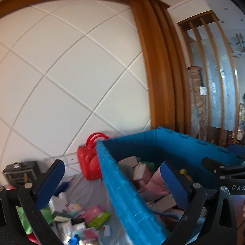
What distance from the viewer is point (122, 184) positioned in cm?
25.3

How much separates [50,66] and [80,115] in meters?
0.392

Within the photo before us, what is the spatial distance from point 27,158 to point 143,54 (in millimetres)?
1154

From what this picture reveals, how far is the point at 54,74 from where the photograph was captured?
0.603 m

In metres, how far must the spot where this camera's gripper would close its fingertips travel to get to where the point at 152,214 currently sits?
0.141

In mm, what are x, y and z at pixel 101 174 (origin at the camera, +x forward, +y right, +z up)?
(670, -128, -330)

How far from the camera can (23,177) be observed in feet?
1.518

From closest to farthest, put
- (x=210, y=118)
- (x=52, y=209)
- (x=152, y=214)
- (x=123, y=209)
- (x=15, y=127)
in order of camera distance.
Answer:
(x=152, y=214), (x=123, y=209), (x=52, y=209), (x=15, y=127), (x=210, y=118)

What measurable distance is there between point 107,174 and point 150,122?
67.5cm

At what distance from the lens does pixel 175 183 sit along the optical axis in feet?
0.261

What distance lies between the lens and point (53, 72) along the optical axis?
1.962 feet

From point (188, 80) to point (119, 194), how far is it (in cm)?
113.2

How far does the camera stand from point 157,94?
2.757 feet

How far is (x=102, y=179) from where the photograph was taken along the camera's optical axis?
2.250ft

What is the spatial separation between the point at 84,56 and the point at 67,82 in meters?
0.212

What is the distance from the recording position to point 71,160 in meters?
0.716

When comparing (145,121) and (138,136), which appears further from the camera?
(145,121)

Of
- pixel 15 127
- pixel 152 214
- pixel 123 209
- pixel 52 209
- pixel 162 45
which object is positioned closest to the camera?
pixel 152 214

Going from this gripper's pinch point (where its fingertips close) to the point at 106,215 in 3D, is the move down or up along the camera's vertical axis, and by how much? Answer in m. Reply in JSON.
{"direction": "down", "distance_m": 0.355}

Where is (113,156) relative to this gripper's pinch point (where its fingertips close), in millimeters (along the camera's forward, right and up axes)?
(490, -36, -146)

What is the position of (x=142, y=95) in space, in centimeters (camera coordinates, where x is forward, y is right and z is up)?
(91.2, 16.2, 21.7)

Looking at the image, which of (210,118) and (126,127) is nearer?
(126,127)

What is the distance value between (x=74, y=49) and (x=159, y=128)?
773mm

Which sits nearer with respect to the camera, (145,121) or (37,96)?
(37,96)

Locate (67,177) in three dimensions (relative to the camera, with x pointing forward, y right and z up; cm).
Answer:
(69.6, -39.2, -39.6)

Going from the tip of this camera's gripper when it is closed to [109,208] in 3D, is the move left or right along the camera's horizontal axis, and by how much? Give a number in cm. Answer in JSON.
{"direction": "left", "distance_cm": 4.0}

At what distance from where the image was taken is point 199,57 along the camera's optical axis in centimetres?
111.0
